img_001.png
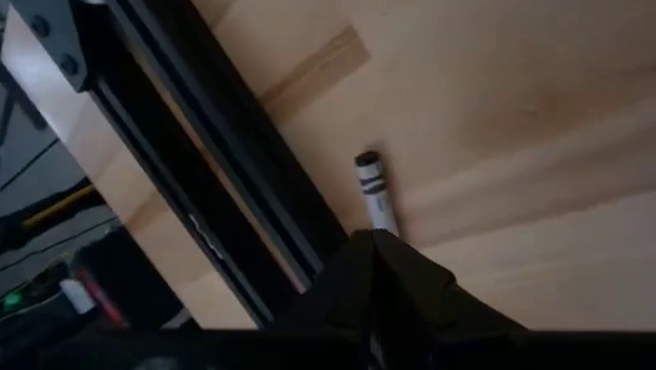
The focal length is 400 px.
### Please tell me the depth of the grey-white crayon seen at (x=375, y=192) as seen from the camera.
14.3 cm

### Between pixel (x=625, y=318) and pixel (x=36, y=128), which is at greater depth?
pixel (x=36, y=128)

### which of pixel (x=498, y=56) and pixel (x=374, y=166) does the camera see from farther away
pixel (x=374, y=166)

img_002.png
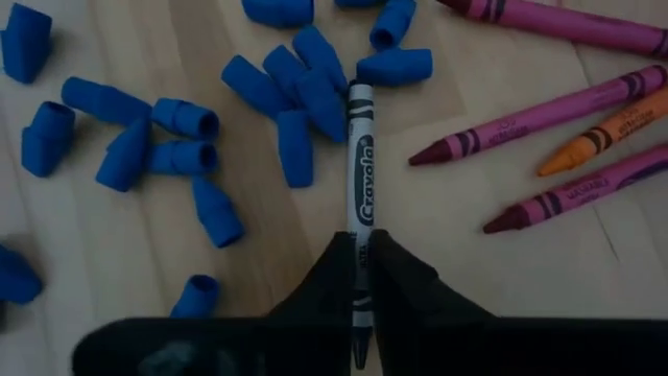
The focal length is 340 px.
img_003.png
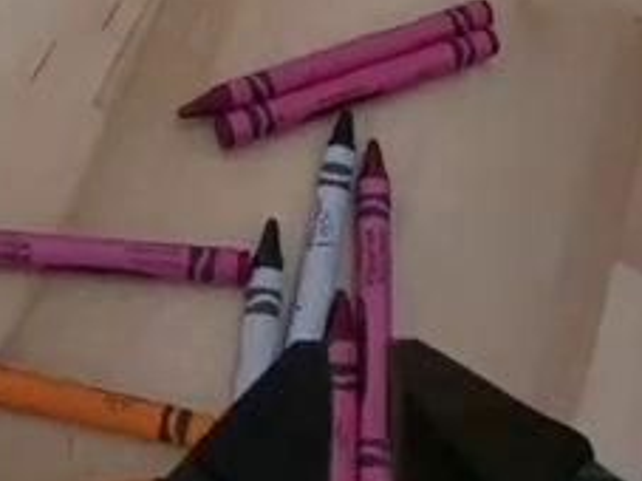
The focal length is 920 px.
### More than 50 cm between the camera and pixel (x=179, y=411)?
no

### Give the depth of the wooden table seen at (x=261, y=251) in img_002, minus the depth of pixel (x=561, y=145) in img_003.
-16.3 cm

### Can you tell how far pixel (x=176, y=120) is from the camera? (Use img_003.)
23.5 cm

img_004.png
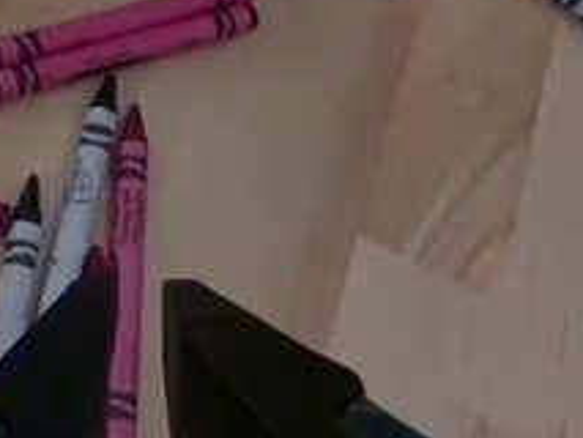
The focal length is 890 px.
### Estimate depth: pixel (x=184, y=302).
9.9 cm

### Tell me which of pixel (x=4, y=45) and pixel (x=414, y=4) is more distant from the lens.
pixel (x=414, y=4)

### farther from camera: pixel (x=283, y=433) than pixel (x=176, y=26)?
no

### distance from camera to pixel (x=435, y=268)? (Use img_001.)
7.9 cm

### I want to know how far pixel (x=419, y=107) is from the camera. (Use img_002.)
9.7 cm

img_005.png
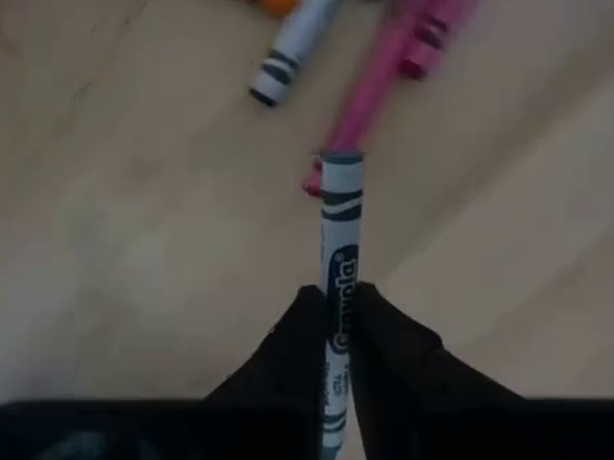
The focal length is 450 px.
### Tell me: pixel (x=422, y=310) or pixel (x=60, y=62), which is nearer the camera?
pixel (x=60, y=62)

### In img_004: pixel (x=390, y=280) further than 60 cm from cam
no

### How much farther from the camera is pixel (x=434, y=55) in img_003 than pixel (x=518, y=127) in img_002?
15.3 cm

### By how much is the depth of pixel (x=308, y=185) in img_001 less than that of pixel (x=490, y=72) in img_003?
9.2 cm

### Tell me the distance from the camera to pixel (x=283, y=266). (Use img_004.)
24.9 cm

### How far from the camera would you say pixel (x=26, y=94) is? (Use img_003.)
22.8 cm

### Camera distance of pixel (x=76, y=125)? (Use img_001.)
25.7 cm

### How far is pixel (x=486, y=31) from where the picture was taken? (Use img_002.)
9.9 cm

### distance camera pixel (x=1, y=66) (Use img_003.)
22.9 cm

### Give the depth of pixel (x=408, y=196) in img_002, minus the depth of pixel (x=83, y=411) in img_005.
6.1 cm

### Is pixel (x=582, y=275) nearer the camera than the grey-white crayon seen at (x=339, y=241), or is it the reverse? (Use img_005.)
the grey-white crayon seen at (x=339, y=241)

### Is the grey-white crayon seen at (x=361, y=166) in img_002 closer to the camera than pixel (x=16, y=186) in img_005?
yes

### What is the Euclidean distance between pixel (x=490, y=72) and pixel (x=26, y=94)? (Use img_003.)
12.5 cm

